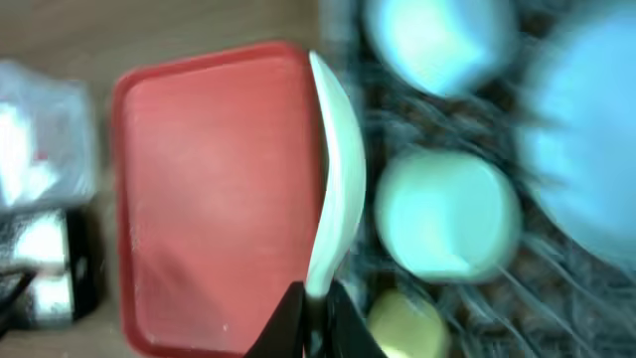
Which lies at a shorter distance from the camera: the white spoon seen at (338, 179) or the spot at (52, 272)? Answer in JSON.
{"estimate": "white spoon seen at (338, 179)"}

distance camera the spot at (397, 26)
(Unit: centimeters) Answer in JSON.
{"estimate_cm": 25.8}

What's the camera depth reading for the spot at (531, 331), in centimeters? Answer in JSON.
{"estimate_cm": 32.4}

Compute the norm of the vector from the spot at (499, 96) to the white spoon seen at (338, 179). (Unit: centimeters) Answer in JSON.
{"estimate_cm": 30.8}

